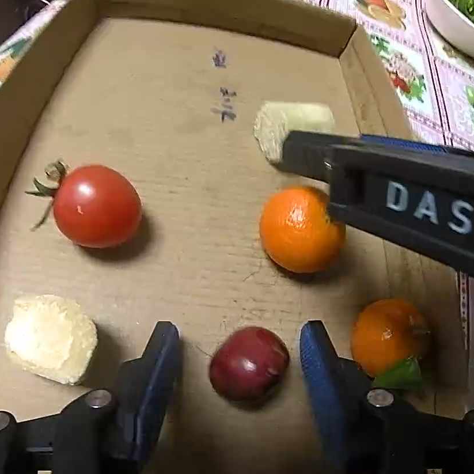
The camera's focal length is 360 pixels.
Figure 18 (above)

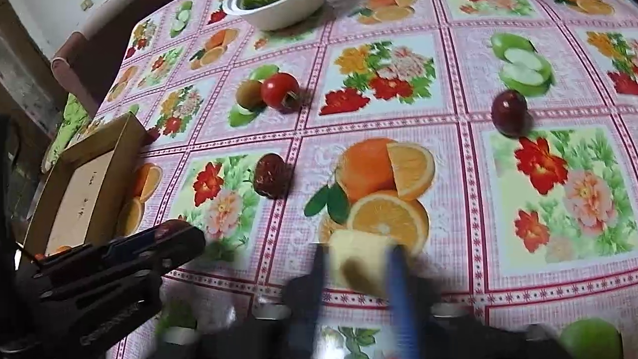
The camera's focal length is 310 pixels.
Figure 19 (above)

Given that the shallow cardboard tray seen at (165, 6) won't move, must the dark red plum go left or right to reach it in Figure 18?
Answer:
left
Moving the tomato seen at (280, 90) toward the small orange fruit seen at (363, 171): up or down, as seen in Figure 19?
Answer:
down
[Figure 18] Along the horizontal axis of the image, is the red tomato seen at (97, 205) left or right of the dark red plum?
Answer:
left
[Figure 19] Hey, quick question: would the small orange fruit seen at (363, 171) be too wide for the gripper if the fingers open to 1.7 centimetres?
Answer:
yes
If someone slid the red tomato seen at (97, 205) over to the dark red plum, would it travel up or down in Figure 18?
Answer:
down
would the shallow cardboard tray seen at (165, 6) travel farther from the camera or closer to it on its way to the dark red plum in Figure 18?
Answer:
closer
